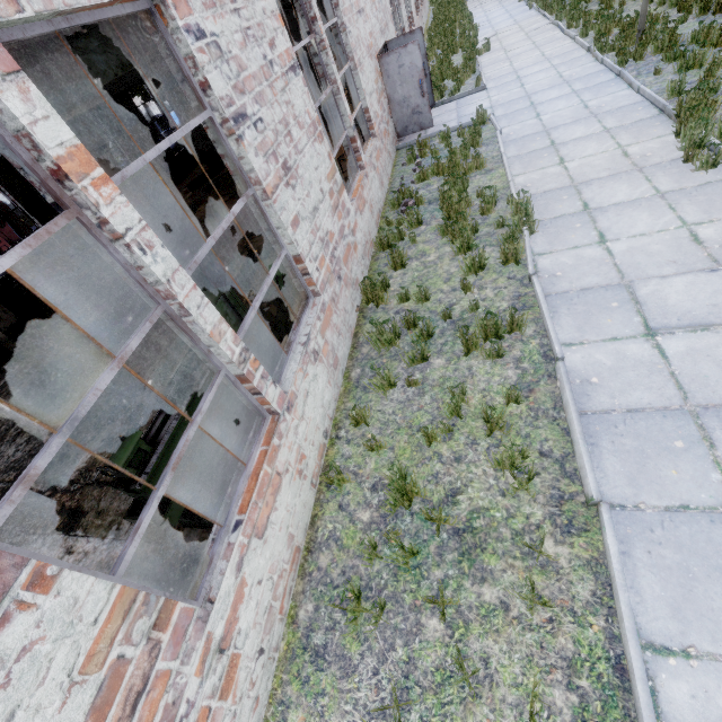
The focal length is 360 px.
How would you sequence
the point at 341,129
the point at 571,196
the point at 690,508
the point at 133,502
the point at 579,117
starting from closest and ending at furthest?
the point at 690,508 < the point at 133,502 < the point at 571,196 < the point at 341,129 < the point at 579,117

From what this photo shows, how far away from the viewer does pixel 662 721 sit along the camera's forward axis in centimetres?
236

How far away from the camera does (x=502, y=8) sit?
2117 centimetres

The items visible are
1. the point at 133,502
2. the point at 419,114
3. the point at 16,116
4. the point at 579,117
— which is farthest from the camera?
the point at 419,114

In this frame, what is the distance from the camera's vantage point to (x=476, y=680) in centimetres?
278

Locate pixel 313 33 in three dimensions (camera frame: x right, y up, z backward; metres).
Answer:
(-0.83, 5.66, -6.23)

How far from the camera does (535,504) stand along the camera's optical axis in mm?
3443

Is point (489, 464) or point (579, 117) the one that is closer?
point (489, 464)

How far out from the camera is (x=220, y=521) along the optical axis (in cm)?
319

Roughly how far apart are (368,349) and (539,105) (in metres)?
9.19

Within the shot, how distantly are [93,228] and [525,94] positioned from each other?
504 inches

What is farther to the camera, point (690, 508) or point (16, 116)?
point (690, 508)

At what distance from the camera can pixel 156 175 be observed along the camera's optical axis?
58.0 ft

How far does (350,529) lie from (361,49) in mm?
10467

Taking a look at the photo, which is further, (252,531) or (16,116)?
(252,531)

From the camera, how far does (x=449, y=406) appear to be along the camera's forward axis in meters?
4.32

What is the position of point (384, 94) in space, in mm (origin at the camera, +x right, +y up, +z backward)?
(674, 7777, -10523)

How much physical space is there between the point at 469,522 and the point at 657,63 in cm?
1229

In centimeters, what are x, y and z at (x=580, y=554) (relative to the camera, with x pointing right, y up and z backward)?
(187, -165, -308)

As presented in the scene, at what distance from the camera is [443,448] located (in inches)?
163

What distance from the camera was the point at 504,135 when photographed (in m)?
9.24

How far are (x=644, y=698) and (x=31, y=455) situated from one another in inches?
360

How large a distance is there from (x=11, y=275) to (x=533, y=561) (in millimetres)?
14903
